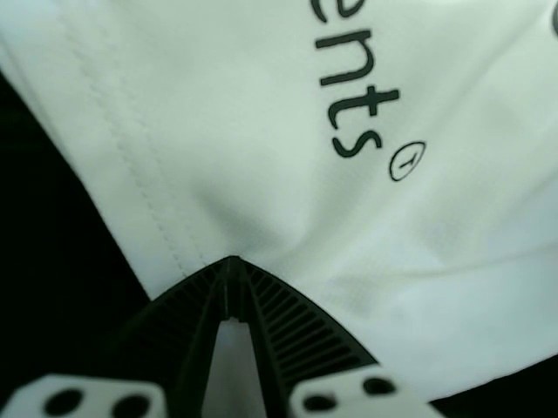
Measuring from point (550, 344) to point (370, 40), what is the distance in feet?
0.561

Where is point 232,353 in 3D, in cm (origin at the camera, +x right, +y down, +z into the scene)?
(-1.5, 6.2, 16.4)

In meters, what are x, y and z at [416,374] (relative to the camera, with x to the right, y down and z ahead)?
(0.068, 0.080, 0.186)

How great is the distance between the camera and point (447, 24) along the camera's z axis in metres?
0.138

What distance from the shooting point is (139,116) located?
0.132m

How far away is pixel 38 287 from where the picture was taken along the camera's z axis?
129mm

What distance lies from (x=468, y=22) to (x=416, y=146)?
46 millimetres

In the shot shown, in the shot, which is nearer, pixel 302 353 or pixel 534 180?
pixel 302 353

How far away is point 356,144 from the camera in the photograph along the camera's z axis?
0.149 m

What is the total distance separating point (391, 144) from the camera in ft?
0.495

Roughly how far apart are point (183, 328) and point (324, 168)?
2.98 inches

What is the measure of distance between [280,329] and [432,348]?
10.8 cm

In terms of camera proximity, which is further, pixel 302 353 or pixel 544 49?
pixel 544 49

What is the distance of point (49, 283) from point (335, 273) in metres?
0.105

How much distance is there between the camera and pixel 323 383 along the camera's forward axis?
92 millimetres

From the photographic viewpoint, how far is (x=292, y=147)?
14.4 cm

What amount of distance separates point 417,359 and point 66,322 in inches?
5.86

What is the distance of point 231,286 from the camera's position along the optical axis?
0.139m

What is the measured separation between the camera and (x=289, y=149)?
0.144m

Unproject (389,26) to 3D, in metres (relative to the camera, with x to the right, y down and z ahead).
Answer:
(0.041, -0.060, 0.136)
